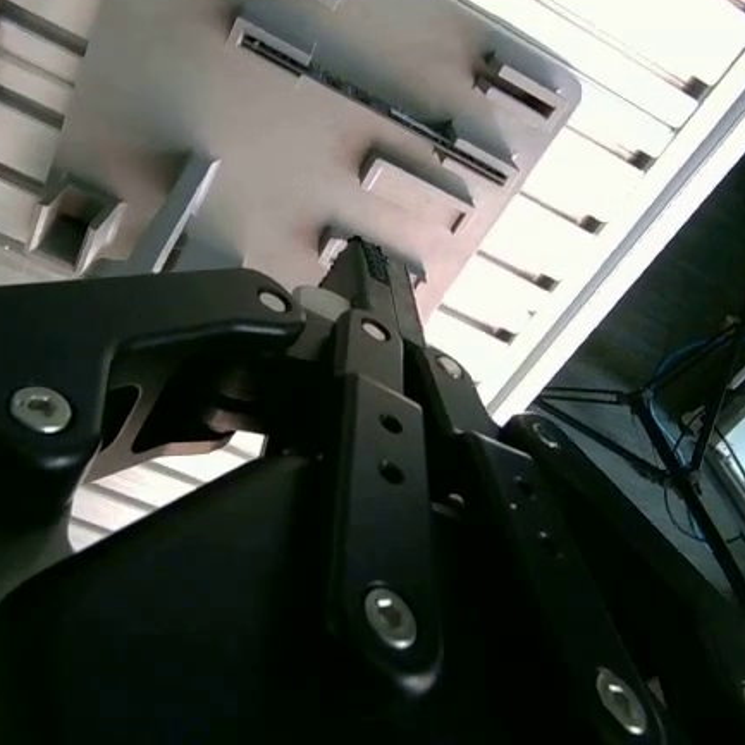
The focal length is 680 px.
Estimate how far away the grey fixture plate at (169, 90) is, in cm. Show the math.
Physical span ≈ 21.2 cm
Edges: (91, 50), (521, 184)
Span in the image = √((521 − 91)² + (184 − 50)²) = 450 px
Distance = focal length × physical span ÷ span in the image = 680 × 21.2 ÷ 450 = 32.0 cm
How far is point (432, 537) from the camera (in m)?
0.080
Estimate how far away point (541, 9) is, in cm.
30.6
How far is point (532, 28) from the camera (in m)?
0.310
